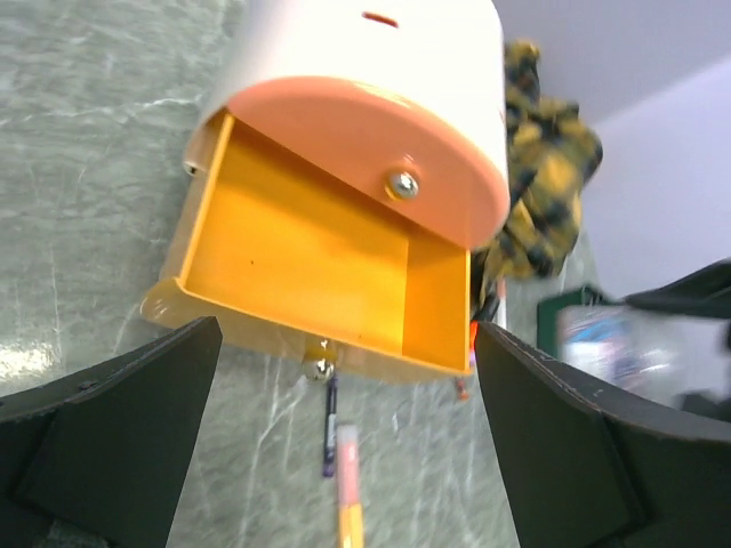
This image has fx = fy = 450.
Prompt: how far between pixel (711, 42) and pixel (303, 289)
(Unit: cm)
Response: 81.5 cm

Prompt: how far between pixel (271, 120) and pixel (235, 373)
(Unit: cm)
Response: 23.7 cm

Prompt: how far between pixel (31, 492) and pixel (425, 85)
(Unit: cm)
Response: 25.0 cm

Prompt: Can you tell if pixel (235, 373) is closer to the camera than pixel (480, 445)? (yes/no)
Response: yes

